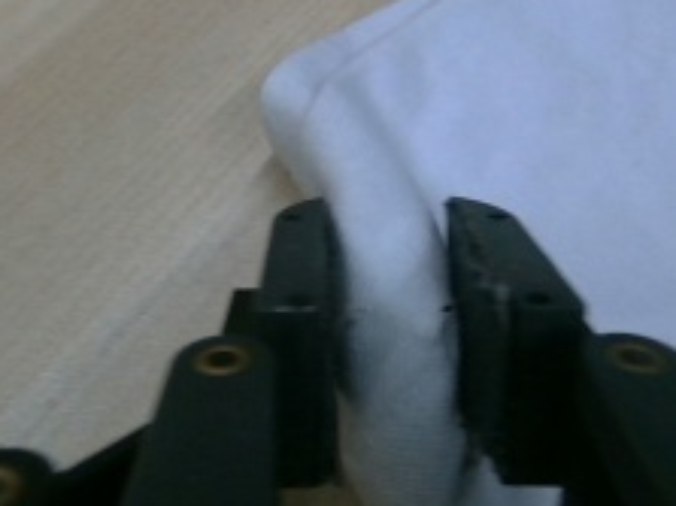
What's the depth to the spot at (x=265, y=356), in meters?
0.067 m.
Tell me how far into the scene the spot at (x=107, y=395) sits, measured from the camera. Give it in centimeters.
10.6 cm.
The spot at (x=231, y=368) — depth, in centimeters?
6.7 cm.
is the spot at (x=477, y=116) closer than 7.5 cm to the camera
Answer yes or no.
No.
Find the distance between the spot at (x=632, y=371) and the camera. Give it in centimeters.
6.3 cm.
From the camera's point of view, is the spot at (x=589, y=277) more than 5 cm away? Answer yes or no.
Yes.
